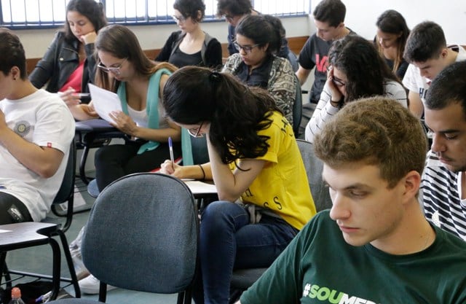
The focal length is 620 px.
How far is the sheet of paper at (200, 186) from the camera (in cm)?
236.0
